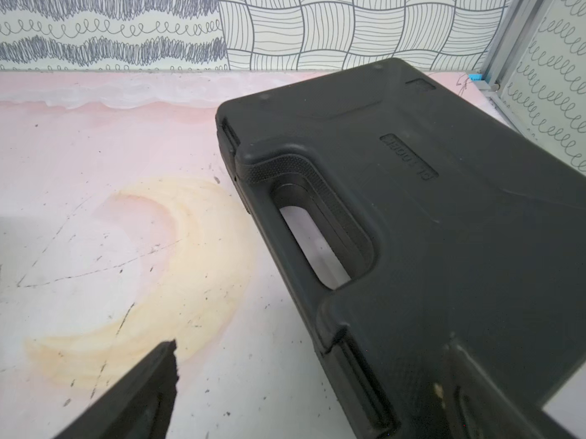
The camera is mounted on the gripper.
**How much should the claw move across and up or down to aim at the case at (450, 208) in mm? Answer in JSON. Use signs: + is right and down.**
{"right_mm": 79, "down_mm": -13}

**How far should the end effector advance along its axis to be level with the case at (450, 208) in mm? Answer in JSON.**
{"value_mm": 72}

